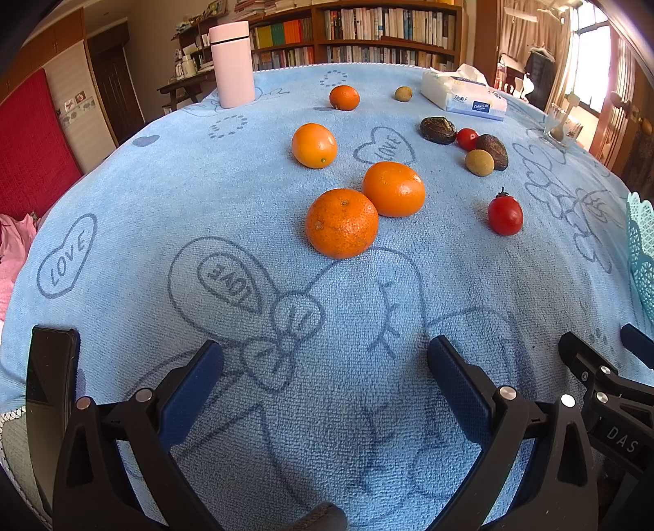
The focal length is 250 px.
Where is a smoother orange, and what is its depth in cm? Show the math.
Pixel: (341, 224)
Edges: (305, 223), (378, 223)
Span in the image = 378 - 305 = 73 px
Real span ≈ 3.8 cm
Depth = focal length × real span / span in the image = 250 × 3.8 / 73 = 13.0 cm
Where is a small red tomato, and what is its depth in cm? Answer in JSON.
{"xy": [505, 213], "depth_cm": 13.4}
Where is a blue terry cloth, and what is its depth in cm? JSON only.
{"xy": [180, 244], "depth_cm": 14.6}
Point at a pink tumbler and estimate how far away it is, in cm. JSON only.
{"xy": [230, 80], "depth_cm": 29.9}
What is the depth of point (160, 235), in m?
0.149
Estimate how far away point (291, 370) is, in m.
0.103
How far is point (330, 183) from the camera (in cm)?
18.1
